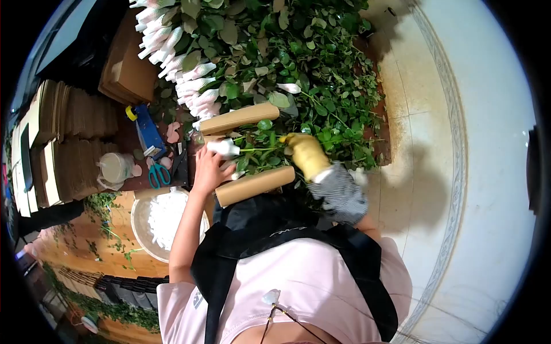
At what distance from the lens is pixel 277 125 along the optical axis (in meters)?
0.56

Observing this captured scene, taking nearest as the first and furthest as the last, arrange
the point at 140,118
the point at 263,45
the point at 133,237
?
the point at 263,45 → the point at 140,118 → the point at 133,237

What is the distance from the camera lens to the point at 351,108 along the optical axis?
0.63 metres

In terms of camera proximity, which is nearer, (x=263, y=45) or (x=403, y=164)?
(x=263, y=45)

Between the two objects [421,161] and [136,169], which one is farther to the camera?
[421,161]

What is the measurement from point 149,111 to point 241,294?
0.63m

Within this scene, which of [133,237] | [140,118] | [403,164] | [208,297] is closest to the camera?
[208,297]

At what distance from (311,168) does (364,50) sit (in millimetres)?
1048

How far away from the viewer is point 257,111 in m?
0.45

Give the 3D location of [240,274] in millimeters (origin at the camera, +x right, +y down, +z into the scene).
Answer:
(-46, 149, 218)

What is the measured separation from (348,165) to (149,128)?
0.76 meters

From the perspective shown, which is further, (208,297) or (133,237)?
(133,237)

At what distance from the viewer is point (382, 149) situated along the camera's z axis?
0.86m

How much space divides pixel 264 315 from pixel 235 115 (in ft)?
1.42

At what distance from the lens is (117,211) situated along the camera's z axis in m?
1.12

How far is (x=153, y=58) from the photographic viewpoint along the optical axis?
28.6cm

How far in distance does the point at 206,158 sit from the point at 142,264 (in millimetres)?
1618

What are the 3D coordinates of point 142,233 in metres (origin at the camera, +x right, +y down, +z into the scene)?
(-0.915, 0.444, 0.942)

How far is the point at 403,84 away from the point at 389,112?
0.20 metres

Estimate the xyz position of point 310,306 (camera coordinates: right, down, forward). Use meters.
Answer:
(0.046, 0.163, 0.161)

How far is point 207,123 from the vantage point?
421mm

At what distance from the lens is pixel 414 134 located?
720 mm

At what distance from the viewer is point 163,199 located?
3.531 ft
